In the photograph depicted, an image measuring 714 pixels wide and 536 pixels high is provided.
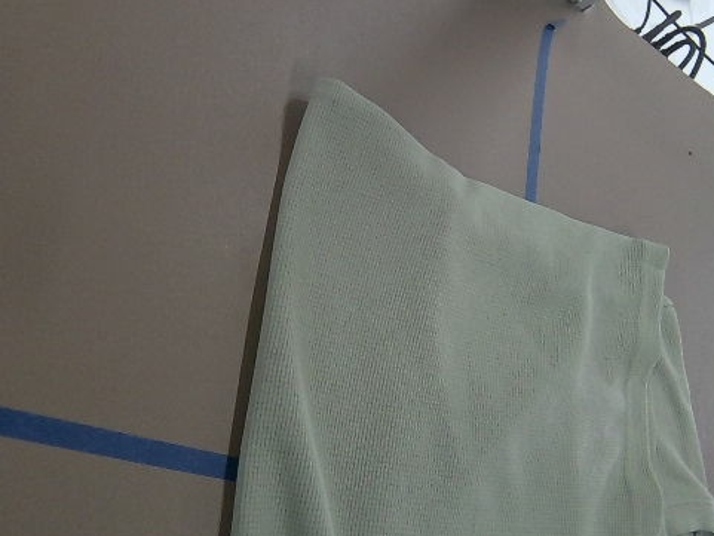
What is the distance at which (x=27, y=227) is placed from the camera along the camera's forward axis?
0.27 meters

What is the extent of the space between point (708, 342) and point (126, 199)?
45.7cm

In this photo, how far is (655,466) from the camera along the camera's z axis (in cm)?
46.5

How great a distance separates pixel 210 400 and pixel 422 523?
12.9 cm

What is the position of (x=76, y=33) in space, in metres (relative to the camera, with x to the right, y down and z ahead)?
(-0.121, -0.102, 0.298)

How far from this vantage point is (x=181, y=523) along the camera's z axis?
0.929ft

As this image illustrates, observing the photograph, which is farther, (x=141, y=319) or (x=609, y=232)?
(x=609, y=232)

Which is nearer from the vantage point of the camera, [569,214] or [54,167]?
[54,167]

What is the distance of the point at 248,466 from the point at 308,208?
0.418 ft

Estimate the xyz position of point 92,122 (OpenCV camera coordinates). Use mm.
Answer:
(-113, -62, 295)

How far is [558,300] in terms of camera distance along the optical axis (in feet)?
1.45

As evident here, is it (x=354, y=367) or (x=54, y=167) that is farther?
(x=354, y=367)

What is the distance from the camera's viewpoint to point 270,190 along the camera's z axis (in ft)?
1.11

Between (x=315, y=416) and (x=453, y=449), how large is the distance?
0.287 ft

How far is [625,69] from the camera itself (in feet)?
1.81

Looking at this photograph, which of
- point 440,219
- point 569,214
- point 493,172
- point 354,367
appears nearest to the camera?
point 354,367

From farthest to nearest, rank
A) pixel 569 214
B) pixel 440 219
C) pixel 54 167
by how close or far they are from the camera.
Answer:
pixel 569 214
pixel 440 219
pixel 54 167

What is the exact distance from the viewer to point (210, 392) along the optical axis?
301mm

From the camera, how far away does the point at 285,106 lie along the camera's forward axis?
1.163ft

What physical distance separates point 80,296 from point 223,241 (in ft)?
0.22

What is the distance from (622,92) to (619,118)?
24 millimetres

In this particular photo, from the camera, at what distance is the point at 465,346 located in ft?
1.27

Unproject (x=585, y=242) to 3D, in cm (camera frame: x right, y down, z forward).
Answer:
(15.6, -1.7, 47.3)
